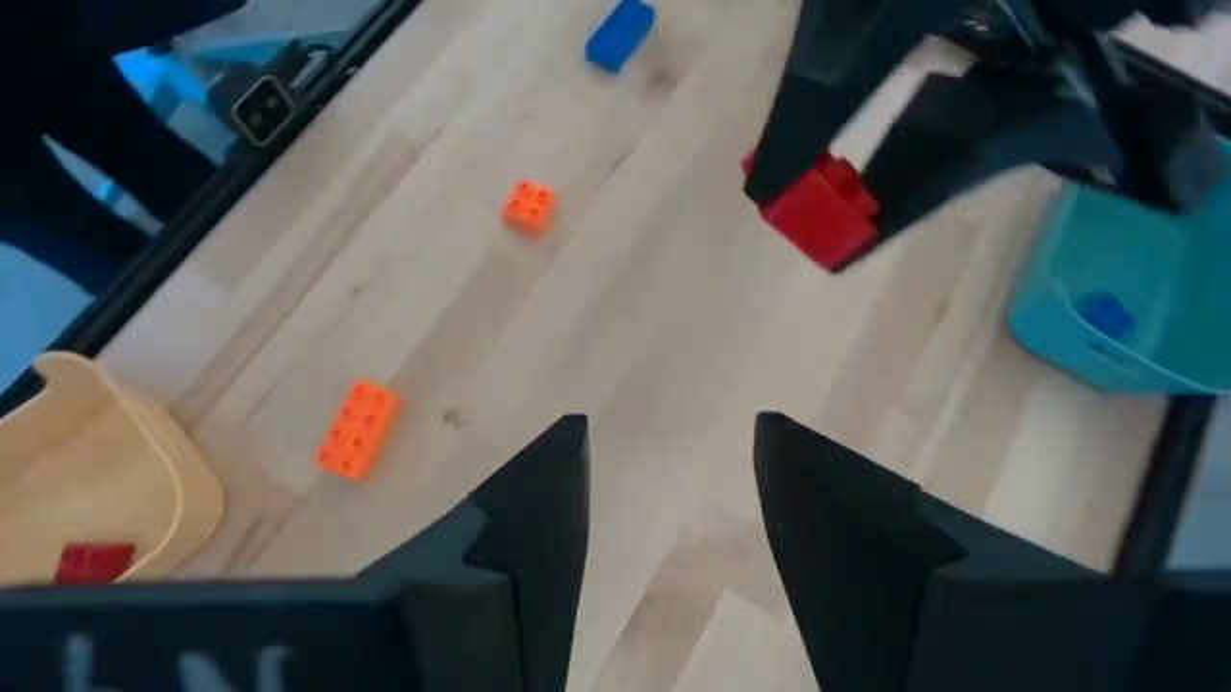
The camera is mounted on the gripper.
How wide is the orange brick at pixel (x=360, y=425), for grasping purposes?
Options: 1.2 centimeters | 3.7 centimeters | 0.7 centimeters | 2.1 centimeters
3.7 centimeters
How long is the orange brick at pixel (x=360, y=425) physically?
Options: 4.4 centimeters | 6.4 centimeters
6.4 centimeters
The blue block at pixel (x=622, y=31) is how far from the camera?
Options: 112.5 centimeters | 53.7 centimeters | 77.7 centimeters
53.7 centimeters
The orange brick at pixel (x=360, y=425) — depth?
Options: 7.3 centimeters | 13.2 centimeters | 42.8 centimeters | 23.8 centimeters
42.8 centimeters
